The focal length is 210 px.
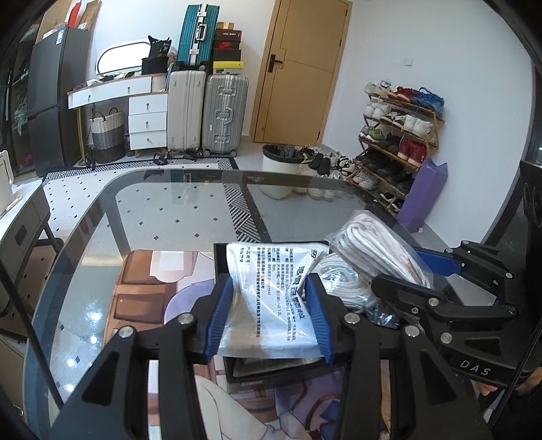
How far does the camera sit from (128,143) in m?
1.455

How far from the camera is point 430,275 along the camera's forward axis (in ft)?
0.439

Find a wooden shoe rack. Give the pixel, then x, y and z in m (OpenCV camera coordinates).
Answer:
(402, 160), at (0.937, -0.457, 1.208)

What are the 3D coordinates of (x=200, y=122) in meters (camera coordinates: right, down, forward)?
(-0.569, -0.851, 1.497)

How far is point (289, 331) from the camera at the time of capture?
10.2cm

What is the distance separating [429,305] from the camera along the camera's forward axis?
0.083m

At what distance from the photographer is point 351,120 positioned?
6.383 ft

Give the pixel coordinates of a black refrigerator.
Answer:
[54, 98]

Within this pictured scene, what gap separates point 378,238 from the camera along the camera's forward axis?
0.433 feet

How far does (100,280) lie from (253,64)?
2.247 metres

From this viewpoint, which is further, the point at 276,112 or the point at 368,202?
the point at 276,112

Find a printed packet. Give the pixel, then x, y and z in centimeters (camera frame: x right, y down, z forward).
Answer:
(271, 304), at (0.1, 4.5, 11.2)

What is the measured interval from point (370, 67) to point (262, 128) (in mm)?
1399

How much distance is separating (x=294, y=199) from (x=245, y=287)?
36.2cm

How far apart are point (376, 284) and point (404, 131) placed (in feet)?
4.913

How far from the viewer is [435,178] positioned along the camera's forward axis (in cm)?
100.0

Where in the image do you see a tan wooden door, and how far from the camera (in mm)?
[301,68], 1793 mm

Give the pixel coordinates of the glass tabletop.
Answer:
(162, 210)

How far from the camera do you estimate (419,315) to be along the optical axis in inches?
3.52

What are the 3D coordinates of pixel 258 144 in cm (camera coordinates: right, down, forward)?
(-12.6, -90.0, 220.0)

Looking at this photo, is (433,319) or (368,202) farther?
(368,202)

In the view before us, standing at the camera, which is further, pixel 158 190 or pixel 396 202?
pixel 396 202
